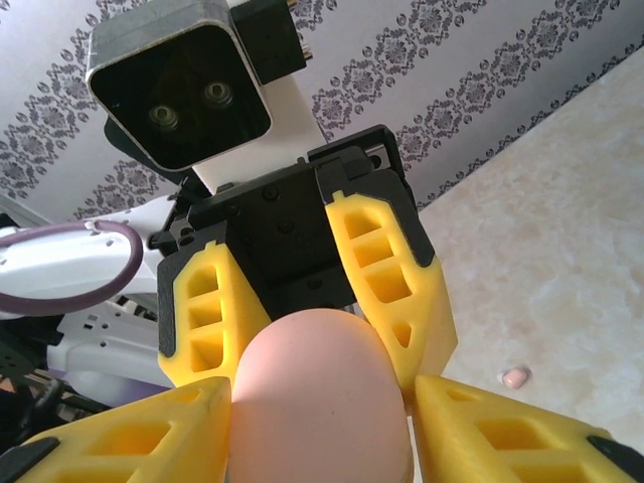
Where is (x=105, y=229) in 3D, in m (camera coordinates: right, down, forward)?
(-0.157, -0.011, 0.285)

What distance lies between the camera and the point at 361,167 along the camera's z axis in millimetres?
140

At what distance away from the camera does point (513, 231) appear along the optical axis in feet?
1.625

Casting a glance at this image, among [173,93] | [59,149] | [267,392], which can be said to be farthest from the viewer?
[59,149]

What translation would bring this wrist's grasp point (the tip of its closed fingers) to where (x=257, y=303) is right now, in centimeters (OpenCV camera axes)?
(-2.4, -1.4, 5.2)

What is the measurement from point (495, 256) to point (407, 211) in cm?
42.0

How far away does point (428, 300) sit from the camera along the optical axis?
4.08 inches

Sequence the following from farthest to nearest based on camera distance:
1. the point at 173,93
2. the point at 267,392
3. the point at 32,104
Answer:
the point at 32,104 > the point at 173,93 > the point at 267,392

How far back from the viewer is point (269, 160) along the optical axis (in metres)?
0.165

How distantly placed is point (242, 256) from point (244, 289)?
20 mm

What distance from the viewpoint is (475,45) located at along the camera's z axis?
1.868 ft

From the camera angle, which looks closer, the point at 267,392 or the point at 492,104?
the point at 267,392

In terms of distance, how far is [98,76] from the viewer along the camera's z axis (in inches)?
4.21

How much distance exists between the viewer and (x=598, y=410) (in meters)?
0.329

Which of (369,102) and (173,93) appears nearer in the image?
(173,93)

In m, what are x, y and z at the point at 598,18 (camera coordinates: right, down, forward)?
(0.397, -0.327, 0.564)

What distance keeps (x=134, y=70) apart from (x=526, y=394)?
0.410 metres

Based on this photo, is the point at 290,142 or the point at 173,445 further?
the point at 290,142

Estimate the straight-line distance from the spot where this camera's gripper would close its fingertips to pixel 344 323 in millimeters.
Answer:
19

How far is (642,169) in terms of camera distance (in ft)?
1.401

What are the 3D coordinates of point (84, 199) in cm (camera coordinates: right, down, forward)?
(-38.9, -7.5, 64.2)

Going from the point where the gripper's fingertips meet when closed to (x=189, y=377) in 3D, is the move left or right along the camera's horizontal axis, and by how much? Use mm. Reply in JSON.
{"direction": "left", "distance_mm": 37}

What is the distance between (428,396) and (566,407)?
347 mm

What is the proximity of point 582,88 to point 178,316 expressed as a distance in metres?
0.730

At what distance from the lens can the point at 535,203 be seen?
19.57 inches

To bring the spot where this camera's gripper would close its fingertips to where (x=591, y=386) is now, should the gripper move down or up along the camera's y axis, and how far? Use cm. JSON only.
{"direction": "down", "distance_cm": 8.8}

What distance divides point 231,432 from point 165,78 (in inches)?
3.78
